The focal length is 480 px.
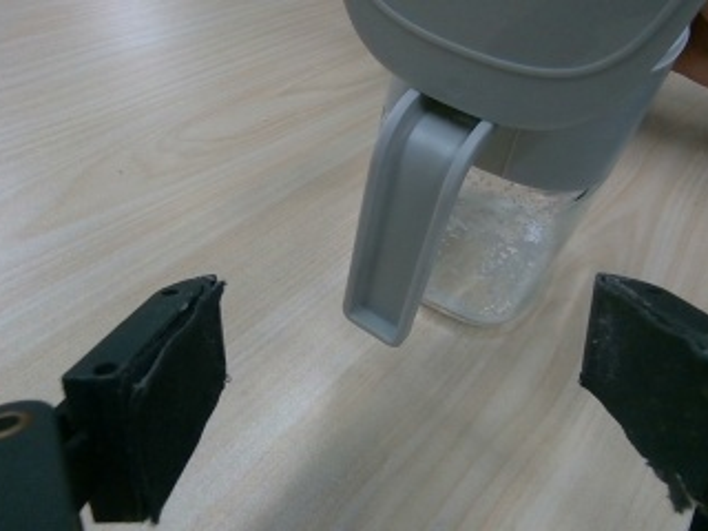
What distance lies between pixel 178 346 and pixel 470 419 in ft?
0.365

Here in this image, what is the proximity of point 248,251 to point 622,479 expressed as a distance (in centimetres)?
15.6

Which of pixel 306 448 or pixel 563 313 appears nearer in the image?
pixel 306 448

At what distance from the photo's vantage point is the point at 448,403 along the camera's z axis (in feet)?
0.527

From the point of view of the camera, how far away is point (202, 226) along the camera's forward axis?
20.5cm

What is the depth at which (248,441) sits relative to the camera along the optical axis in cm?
14.6

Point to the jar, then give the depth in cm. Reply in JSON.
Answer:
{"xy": [501, 259], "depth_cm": 15.7}

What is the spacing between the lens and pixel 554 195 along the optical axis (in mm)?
136

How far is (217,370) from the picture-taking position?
3.67 inches

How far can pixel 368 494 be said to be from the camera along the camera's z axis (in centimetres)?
13.8

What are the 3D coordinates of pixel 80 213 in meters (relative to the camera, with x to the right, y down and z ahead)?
(-0.114, -0.022, 0.203)

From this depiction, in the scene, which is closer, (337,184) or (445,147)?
(445,147)

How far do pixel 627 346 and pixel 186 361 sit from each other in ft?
0.248

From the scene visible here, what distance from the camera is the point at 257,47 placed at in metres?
0.326

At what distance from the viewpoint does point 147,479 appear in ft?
0.223

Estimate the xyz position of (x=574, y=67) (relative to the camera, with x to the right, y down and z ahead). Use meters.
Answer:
(0.042, -0.038, 0.090)

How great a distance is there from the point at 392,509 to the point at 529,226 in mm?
93

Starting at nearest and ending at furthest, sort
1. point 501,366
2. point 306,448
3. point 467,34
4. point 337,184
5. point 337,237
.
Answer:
point 467,34
point 306,448
point 501,366
point 337,237
point 337,184
